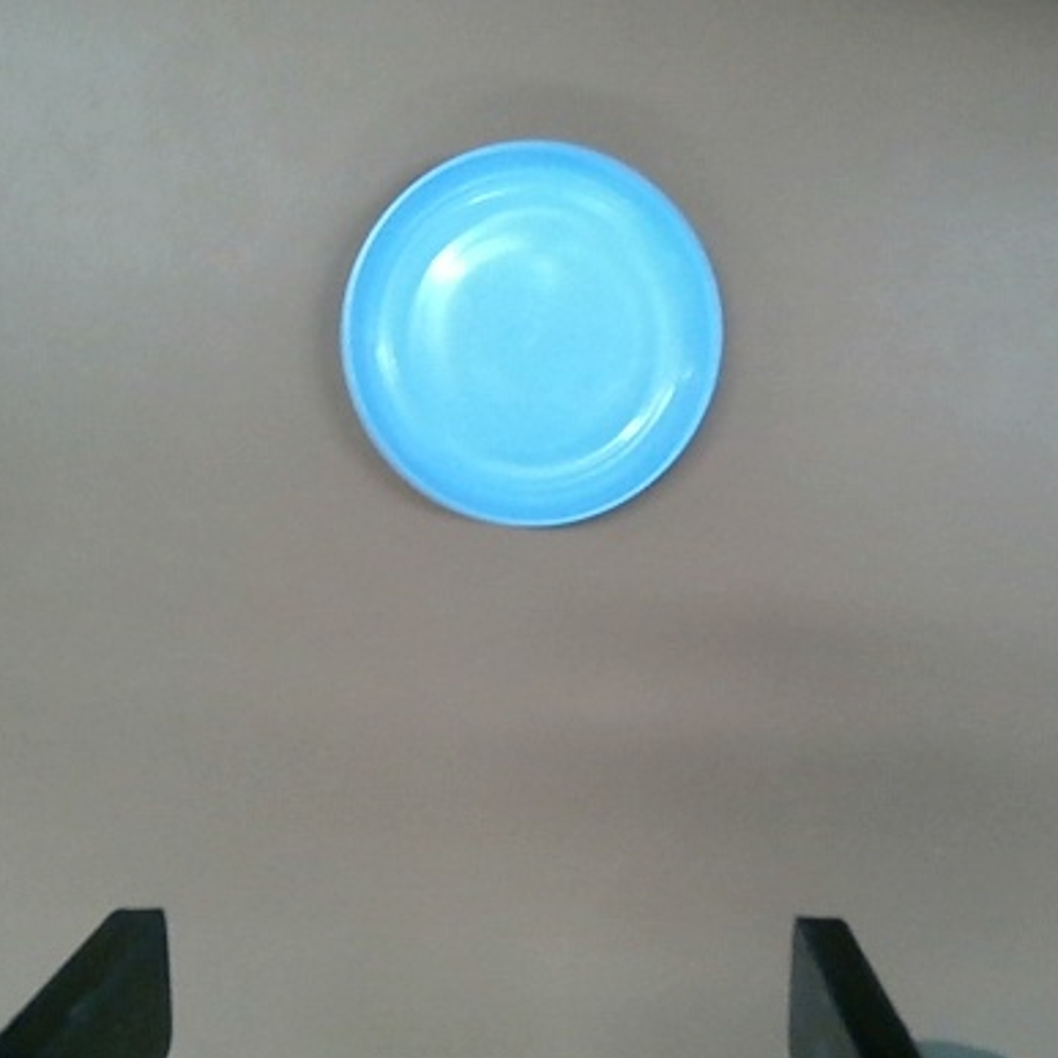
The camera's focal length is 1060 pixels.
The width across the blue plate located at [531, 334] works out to 0.201 m.
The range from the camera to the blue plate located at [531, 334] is 0.575 m.
